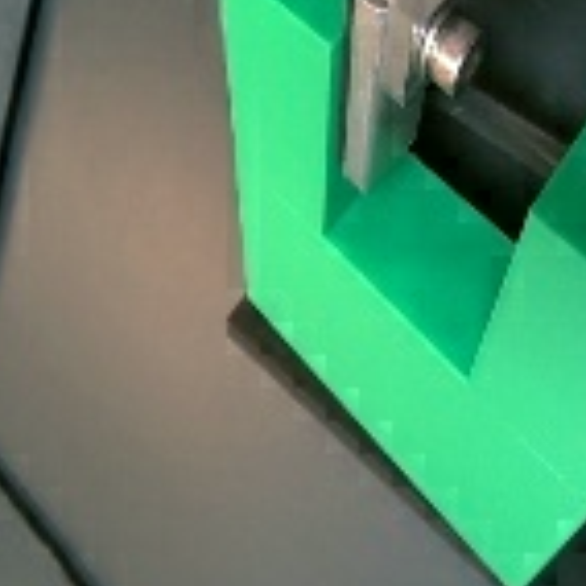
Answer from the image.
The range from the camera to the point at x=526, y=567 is 154 mm.
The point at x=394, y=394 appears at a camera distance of 160 mm.
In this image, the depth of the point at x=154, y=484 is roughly 282 mm.
